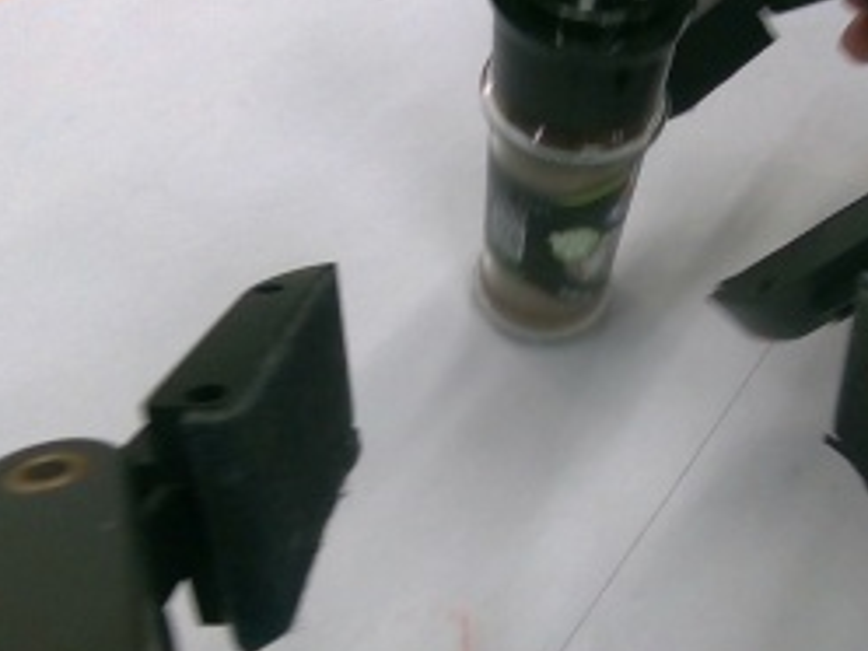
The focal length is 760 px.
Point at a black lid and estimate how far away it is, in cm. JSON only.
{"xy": [589, 26], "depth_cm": 13.8}
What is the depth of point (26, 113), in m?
0.249
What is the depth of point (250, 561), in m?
0.082
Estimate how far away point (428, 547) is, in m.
0.194
